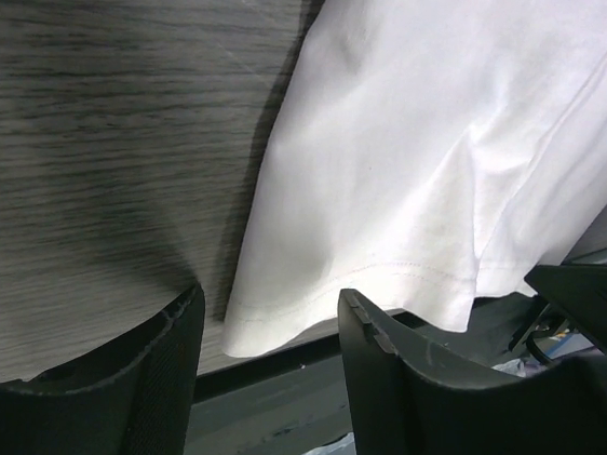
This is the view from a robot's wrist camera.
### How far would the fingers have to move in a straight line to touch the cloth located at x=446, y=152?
The separation between the fingertips and the cloth measures 3.4 inches.

